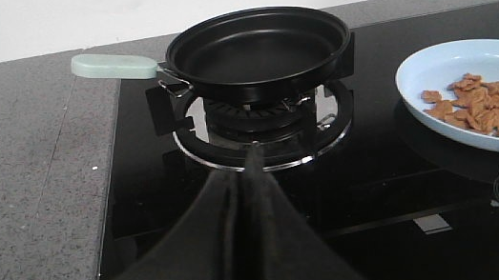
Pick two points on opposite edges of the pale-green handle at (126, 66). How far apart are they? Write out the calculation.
Real span ≈ 6.3 cm
Opposite edges: (71, 65), (157, 68)
Apparent span = sqrt((157 - 71)^2 + (68 - 65)^2) = 86 px
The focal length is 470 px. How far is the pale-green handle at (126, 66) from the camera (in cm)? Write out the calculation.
Distance from the camera = focal length * real span / apparent span = 470 * 6.3 / 86 = 34.4 cm
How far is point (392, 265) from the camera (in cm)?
30.6
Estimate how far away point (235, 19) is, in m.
0.488
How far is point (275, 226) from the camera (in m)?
0.087
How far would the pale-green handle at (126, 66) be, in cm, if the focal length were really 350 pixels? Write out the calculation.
Distance from the camera = focal length * real span / apparent span = 350 * 6.3 / 86 = 25.6 cm
